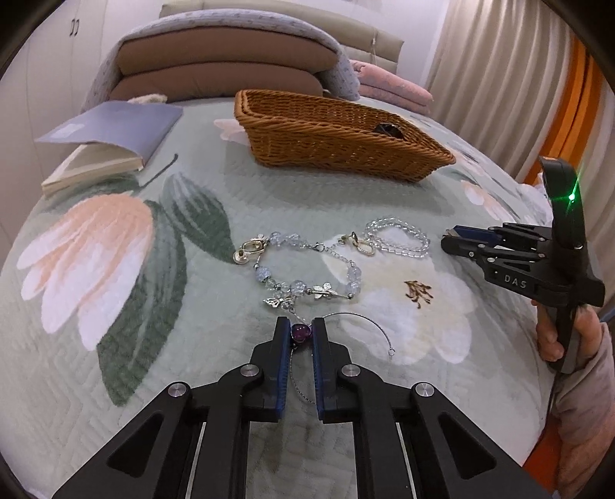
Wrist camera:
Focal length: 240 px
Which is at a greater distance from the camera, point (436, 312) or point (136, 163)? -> point (136, 163)
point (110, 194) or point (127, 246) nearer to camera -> point (127, 246)
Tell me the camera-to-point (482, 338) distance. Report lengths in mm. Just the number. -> 147
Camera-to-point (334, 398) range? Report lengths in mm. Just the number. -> 66
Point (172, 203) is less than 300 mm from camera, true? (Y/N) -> Y
